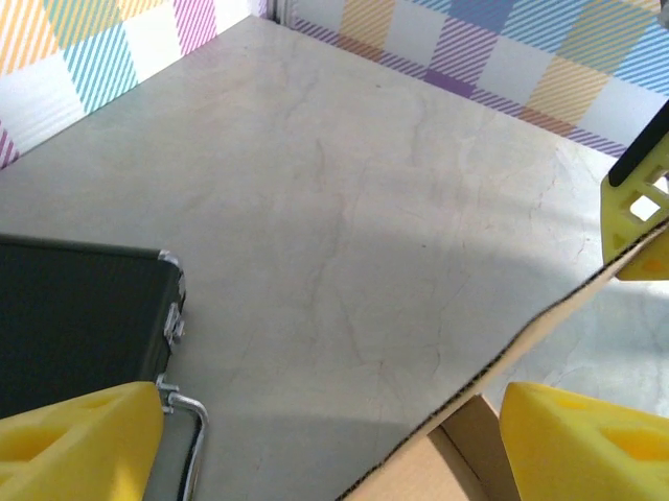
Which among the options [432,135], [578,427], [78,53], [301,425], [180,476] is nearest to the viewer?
[578,427]

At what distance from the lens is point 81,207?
0.400 metres

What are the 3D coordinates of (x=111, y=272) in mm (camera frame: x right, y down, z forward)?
(-154, 15, 289)

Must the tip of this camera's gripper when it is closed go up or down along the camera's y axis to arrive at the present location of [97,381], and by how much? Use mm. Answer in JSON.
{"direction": "down", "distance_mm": 43}

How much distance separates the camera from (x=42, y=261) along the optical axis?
28.7 centimetres

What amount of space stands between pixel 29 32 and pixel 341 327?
0.405m

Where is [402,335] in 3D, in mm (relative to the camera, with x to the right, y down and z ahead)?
(67, 76, 370)

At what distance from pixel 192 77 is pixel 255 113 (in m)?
0.111

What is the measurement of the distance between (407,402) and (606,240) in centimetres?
22.2

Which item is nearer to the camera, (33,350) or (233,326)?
(33,350)

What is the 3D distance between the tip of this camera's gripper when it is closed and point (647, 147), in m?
0.135

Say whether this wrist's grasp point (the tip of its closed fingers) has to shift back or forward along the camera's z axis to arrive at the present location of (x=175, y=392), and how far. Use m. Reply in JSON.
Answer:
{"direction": "forward", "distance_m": 0.190}

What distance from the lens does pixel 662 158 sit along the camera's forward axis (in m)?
0.134

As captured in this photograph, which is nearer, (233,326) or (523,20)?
(233,326)

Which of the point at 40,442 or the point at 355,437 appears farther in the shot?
the point at 355,437

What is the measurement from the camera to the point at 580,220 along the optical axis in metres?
0.505

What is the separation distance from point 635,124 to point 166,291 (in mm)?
721

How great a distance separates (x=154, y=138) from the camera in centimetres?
47.7

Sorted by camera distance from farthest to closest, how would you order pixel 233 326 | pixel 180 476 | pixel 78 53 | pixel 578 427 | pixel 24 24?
pixel 78 53 → pixel 24 24 → pixel 233 326 → pixel 180 476 → pixel 578 427

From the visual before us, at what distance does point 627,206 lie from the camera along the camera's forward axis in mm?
151

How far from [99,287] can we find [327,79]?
46.2cm

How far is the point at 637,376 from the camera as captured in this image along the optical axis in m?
0.382

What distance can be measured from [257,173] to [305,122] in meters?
0.120

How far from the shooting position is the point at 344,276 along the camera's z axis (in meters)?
0.400

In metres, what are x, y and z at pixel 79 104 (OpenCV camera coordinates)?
(-0.286, -0.169, 0.468)

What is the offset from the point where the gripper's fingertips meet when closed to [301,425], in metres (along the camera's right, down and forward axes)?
(-0.021, 0.097, 0.217)

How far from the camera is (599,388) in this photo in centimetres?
36.8
